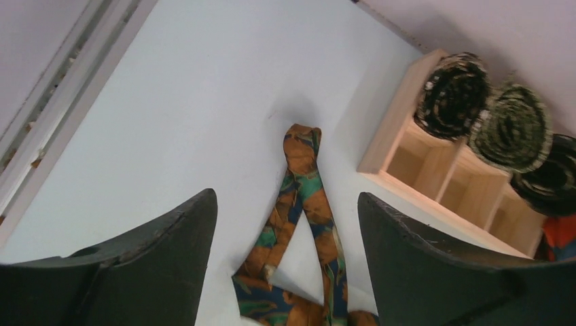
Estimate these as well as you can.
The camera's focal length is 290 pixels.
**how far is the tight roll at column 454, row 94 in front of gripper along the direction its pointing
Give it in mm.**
159mm

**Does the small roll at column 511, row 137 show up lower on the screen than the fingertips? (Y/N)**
N

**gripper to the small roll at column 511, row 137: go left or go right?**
right

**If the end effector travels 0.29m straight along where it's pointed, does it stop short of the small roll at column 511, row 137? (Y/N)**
N

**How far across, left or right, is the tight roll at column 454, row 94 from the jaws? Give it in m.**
right 0.170m

